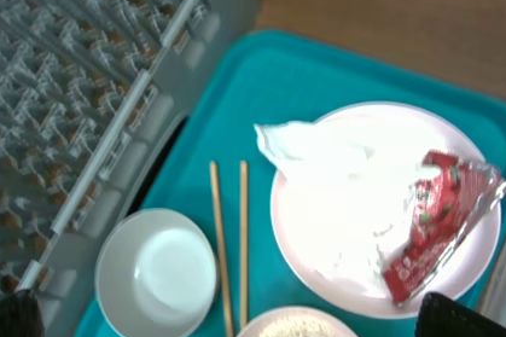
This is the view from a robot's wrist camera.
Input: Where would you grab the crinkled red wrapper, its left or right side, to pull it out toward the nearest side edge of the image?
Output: right
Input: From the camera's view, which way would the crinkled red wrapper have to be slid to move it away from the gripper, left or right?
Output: right
